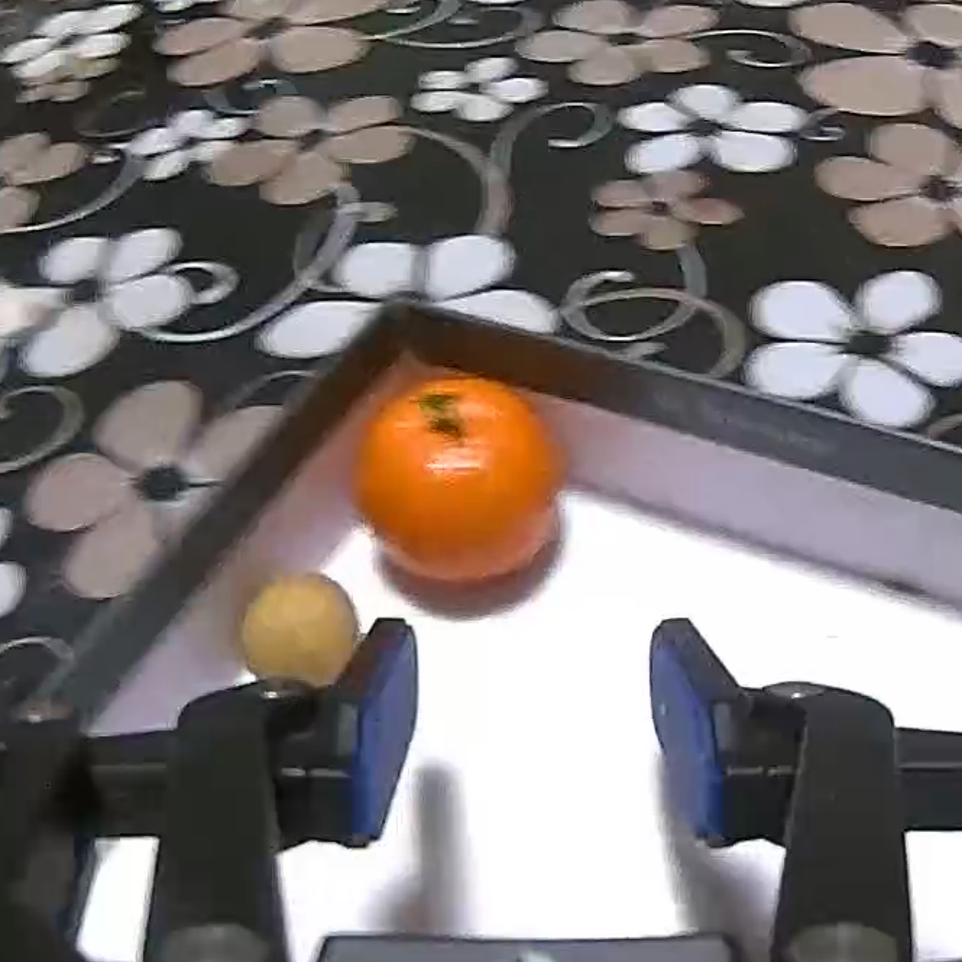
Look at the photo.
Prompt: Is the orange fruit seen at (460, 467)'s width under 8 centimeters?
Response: Yes

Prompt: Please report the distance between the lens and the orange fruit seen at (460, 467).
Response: 0.206 meters or so.

